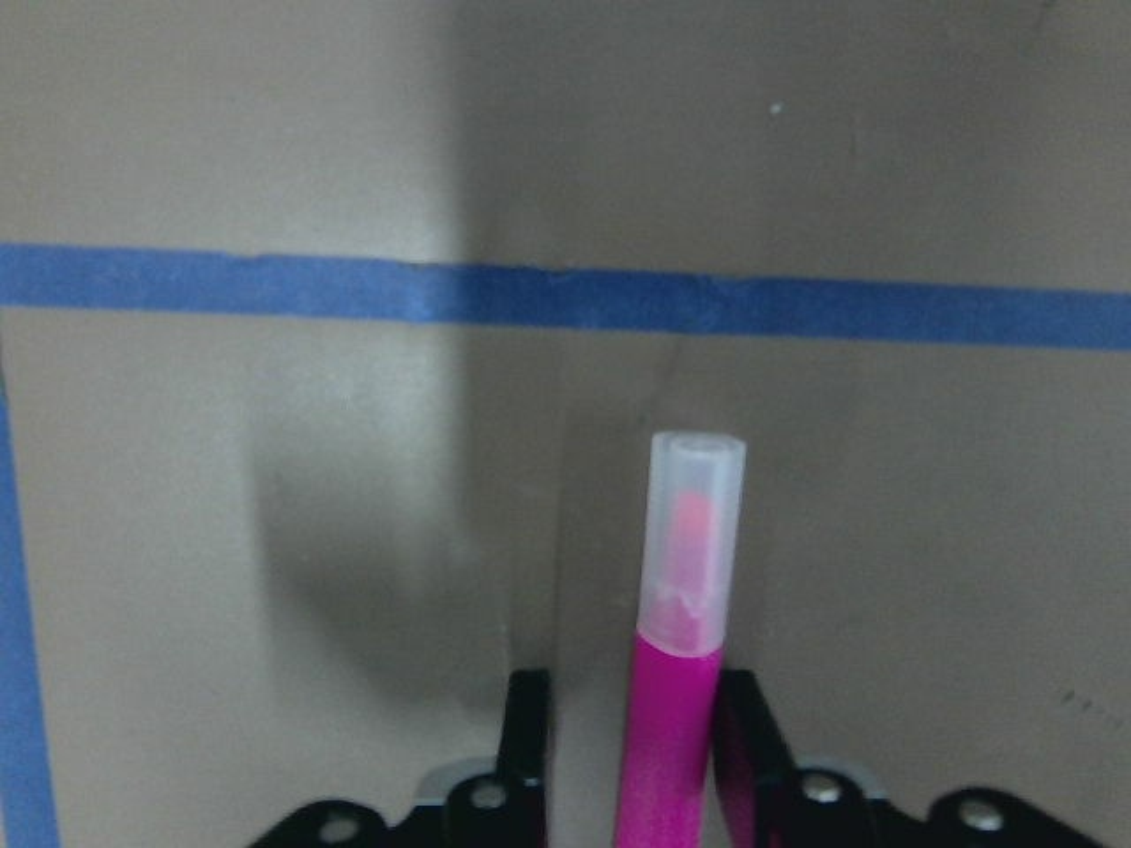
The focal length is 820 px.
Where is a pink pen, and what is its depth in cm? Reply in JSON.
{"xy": [697, 467], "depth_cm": 14.0}
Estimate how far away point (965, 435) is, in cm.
14.6
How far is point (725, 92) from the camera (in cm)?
13.1
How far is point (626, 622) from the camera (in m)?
0.152
